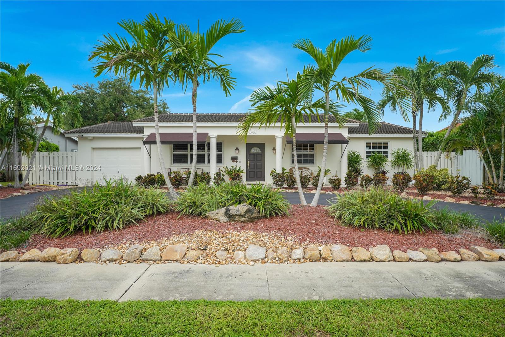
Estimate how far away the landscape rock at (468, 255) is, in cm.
379.9
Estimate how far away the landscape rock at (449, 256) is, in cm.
377.3
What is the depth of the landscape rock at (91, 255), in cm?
375.4
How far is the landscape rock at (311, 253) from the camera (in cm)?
379.3
